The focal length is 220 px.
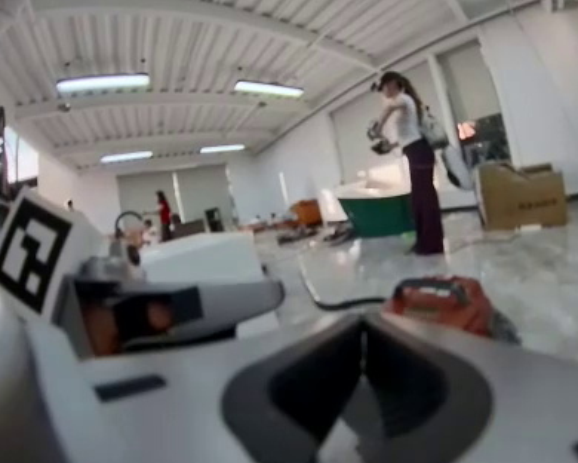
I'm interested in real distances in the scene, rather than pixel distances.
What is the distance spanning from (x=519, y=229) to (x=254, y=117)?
218.74 inches

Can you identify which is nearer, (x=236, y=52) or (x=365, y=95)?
(x=236, y=52)

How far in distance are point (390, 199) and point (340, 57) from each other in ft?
7.762

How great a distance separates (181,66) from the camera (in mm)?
2808

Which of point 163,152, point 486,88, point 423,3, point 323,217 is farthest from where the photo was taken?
point 163,152

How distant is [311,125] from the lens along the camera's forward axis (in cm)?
503.7

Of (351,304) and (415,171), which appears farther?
(415,171)

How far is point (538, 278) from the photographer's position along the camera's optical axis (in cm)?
70.8

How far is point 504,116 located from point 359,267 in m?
2.893

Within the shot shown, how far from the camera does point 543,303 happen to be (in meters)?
0.561

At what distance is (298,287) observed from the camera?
1.902 m

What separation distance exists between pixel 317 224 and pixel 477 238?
13.247 feet

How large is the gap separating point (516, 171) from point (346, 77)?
3643mm

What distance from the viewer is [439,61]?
7.913 ft

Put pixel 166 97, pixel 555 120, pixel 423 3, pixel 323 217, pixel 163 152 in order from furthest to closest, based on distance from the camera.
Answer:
pixel 163 152 → pixel 323 217 → pixel 166 97 → pixel 423 3 → pixel 555 120

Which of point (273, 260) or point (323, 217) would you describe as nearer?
point (273, 260)

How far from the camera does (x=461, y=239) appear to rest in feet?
5.529

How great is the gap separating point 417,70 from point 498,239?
321.7cm

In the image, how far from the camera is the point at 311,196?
19.099ft

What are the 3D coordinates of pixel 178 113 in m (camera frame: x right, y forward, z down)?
(-2.428, 4.340, -2.327)

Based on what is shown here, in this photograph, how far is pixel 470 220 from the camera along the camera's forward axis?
7.036 feet

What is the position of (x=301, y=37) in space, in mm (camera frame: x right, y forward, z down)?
(-8, 2316, -2471)

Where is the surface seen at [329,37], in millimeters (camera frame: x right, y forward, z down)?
(400, 2529, -2793)
